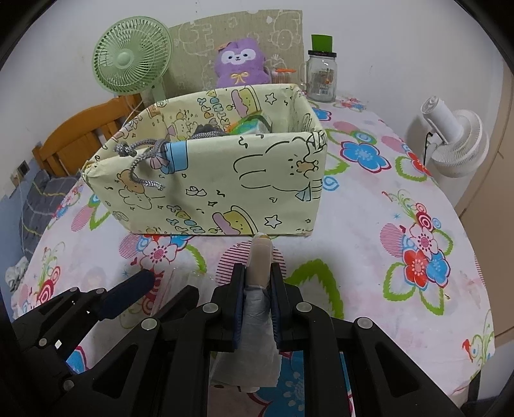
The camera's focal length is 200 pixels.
How wide must the gripper open to fit around the beige roll, in centimetres? Digits only.
1.4

Tell me the distance from the viewpoint to the yellow cartoon box. Report lengths in centimetres. Digits only.
12.3

